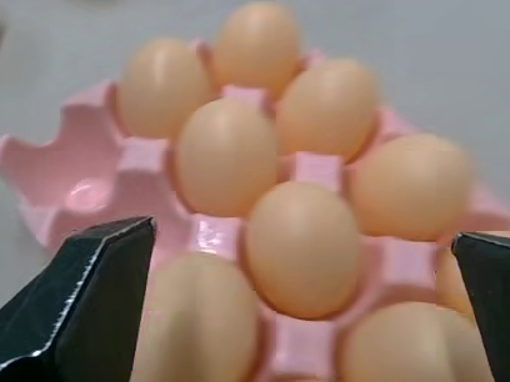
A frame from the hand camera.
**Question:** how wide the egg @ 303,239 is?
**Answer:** 3.8 centimeters

